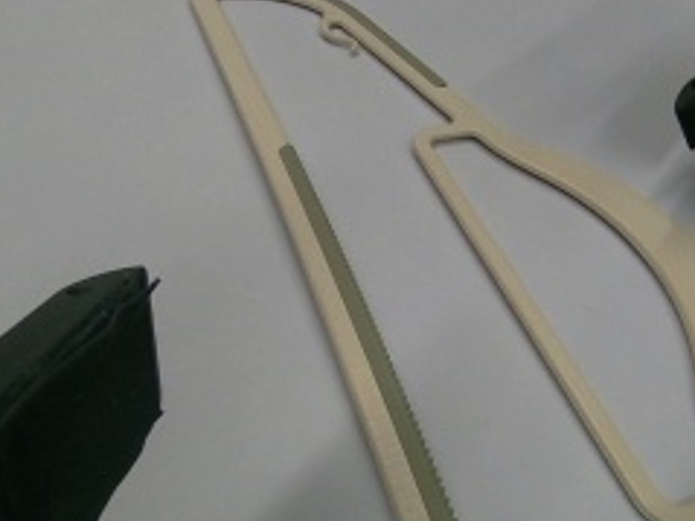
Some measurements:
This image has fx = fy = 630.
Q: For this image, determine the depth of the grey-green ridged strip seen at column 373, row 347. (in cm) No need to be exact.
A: 17 centimetres
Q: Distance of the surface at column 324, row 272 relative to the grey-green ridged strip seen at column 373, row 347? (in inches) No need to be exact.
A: 1 inch
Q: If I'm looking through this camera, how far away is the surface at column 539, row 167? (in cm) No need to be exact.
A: 22 centimetres
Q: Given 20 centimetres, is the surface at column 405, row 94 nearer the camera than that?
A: no
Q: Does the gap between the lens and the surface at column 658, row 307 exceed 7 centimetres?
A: yes
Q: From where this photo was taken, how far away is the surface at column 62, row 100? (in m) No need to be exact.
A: 0.23 metres
